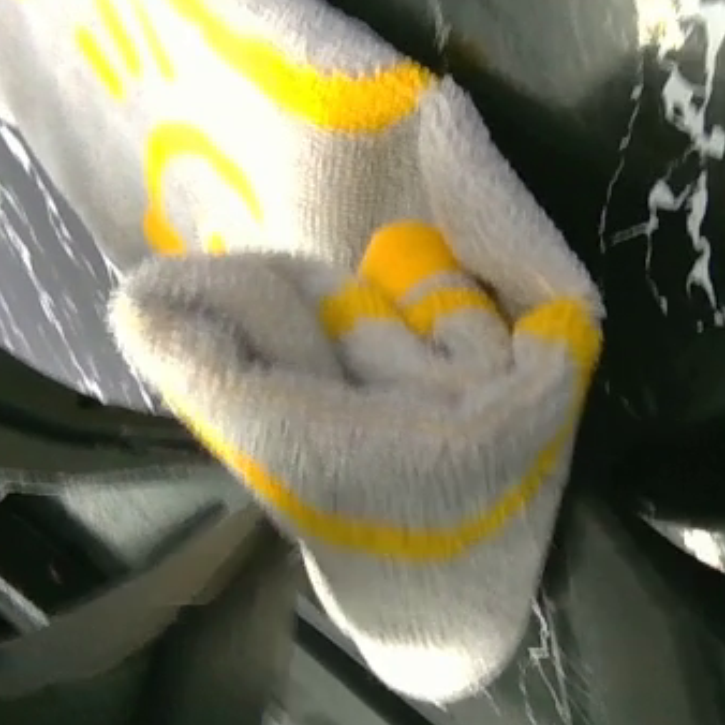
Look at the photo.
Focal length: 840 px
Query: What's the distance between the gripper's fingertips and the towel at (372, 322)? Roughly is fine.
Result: 4 cm
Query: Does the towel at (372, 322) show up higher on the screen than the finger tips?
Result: yes
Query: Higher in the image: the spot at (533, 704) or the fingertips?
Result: the fingertips
